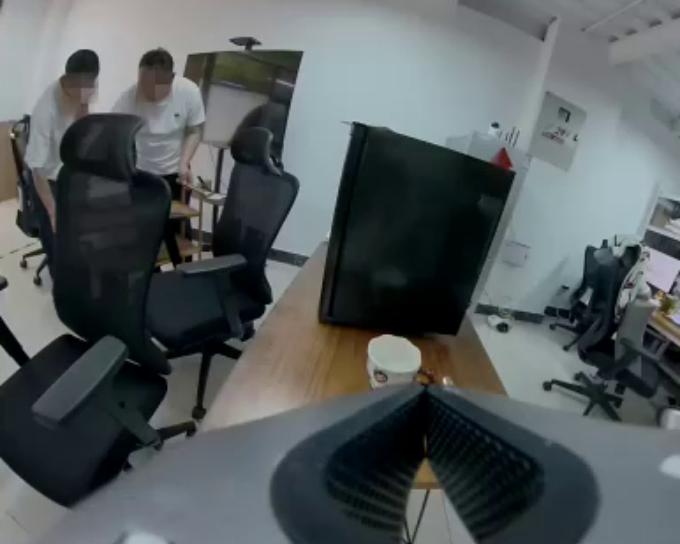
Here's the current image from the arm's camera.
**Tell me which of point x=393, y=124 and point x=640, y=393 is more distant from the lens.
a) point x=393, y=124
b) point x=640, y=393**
a) point x=393, y=124

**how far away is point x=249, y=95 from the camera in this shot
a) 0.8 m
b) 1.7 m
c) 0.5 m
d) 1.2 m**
b) 1.7 m

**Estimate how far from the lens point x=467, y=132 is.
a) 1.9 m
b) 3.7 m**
a) 1.9 m

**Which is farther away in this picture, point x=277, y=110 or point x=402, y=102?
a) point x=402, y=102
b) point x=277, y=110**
a) point x=402, y=102

